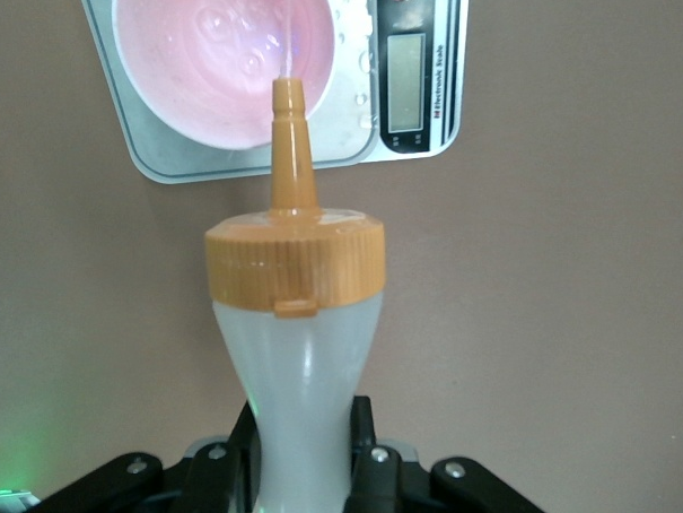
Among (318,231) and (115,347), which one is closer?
(318,231)

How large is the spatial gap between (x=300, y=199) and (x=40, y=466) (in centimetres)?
47.8

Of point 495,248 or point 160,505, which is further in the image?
point 495,248

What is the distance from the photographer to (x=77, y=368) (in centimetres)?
37.0

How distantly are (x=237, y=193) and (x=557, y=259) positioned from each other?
26.0cm

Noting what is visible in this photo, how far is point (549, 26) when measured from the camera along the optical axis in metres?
0.273

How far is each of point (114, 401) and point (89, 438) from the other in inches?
2.34

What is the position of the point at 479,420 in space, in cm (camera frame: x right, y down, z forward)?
(14.2, 16.9, 44.5)

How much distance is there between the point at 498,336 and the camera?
0.392m

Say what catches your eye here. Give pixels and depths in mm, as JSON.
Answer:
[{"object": "pink cup", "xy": [226, 55], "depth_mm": 196}, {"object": "small kitchen scale", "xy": [418, 90], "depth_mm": 265}, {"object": "sauce bottle", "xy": [297, 372], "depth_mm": 107}]

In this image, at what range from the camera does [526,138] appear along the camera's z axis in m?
0.307

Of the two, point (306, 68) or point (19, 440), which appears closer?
point (306, 68)

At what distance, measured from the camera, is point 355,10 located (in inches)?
9.04

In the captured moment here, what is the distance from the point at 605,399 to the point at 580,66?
337mm

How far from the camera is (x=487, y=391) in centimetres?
42.6

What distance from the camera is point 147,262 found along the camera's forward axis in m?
0.327

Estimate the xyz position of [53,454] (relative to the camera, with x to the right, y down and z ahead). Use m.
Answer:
(-0.281, 0.193, 0.419)

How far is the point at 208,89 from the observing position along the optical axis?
188mm
